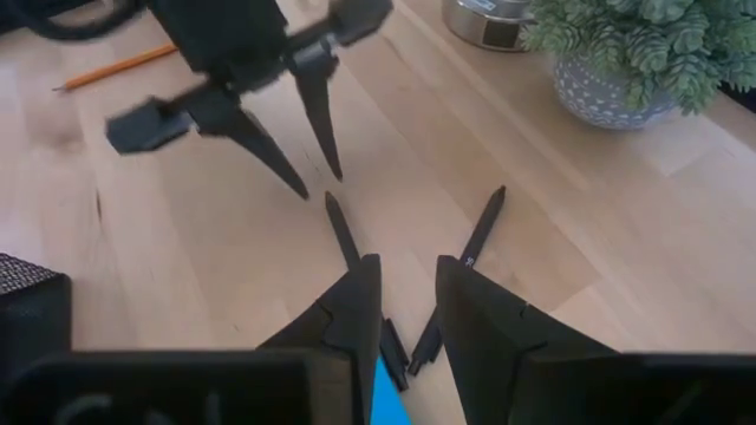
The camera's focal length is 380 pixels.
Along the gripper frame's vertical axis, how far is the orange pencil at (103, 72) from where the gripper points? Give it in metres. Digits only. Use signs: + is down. -0.054
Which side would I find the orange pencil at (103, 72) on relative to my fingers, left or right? left
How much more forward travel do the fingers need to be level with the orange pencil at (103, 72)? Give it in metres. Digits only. 0.318
